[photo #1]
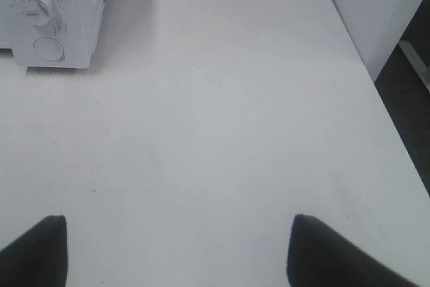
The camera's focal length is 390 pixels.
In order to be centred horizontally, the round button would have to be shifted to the right.
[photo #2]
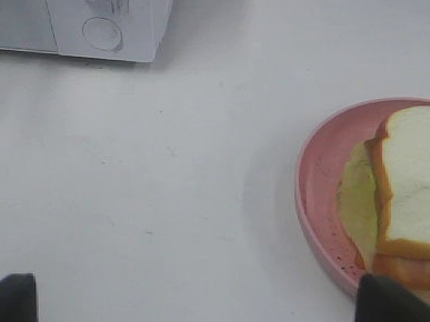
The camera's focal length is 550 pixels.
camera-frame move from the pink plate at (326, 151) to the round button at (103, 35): 19.0 centimetres left, 10.7 centimetres up and 5.0 centimetres forward
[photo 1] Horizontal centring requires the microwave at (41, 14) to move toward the right.
